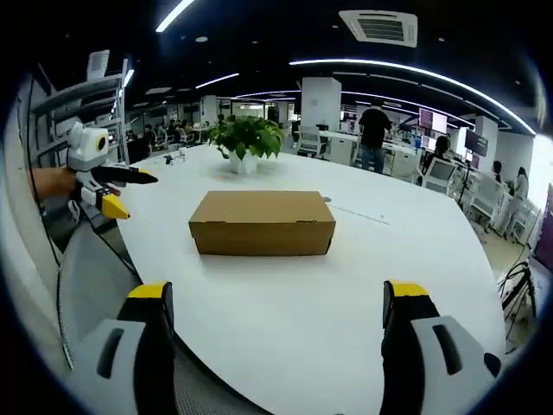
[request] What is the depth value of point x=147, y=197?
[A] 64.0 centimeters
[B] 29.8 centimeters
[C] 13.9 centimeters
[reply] A
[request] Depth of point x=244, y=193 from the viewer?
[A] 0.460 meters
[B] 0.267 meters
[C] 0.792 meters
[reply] A
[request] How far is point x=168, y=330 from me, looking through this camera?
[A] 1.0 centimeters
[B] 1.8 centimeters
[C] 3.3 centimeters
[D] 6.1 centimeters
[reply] D
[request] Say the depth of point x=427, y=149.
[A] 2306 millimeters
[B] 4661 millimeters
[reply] A
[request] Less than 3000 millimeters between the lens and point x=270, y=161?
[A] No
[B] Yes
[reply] B
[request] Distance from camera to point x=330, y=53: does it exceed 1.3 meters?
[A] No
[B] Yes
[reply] B
